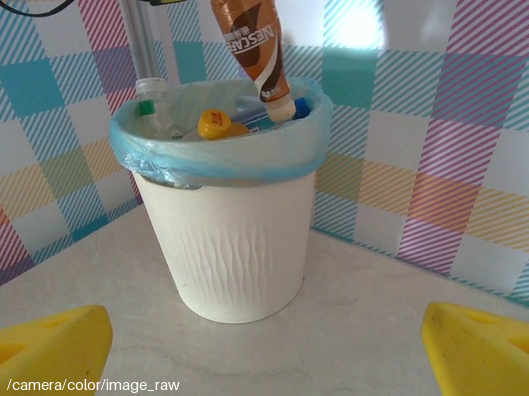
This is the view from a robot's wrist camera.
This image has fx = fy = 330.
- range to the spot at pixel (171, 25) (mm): 668
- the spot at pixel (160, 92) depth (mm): 438
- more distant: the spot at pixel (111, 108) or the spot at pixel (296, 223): spot at pixel (111, 108)
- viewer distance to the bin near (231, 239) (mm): 382
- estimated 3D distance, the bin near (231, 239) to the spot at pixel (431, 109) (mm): 337
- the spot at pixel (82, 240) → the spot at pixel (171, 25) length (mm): 484
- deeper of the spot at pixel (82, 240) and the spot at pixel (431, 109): spot at pixel (82, 240)
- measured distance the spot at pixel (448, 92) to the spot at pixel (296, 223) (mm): 275
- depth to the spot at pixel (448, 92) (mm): 437
